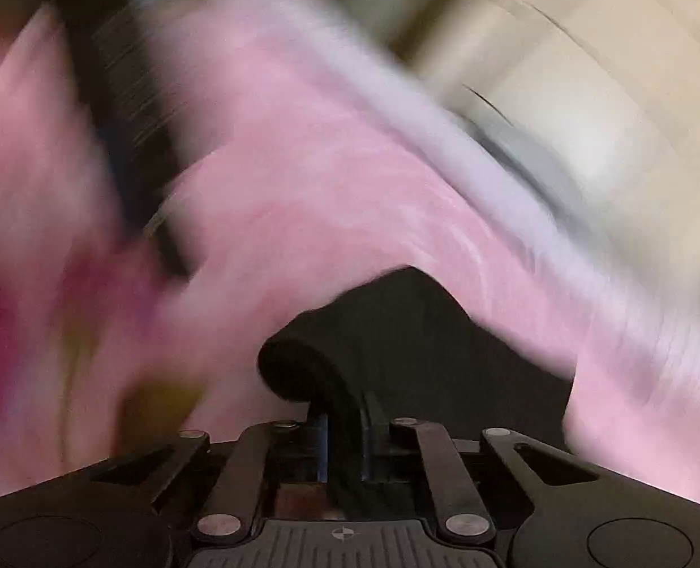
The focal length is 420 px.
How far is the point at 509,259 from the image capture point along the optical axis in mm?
682

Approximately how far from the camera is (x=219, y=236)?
0.779 ft

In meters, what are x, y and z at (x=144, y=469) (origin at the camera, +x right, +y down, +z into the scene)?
(-0.041, 0.036, 0.071)

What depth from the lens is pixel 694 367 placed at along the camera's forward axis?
0.660 metres

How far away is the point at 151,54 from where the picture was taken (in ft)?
0.338

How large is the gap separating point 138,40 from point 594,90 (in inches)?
91.23

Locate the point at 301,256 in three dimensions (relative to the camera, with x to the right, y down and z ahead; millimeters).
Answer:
(-32, -19, 280)

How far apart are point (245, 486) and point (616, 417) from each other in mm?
552

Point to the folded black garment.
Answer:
[400,339]

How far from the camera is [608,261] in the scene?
74.1 centimetres

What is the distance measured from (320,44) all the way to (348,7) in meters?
1.811

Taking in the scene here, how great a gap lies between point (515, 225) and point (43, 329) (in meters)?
0.797

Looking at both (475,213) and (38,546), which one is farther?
(475,213)

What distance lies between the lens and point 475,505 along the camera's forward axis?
0.060 meters

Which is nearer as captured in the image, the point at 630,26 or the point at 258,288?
the point at 258,288

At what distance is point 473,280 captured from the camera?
48.7cm

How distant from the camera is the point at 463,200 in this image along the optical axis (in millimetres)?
808

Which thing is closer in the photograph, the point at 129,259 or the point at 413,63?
the point at 129,259
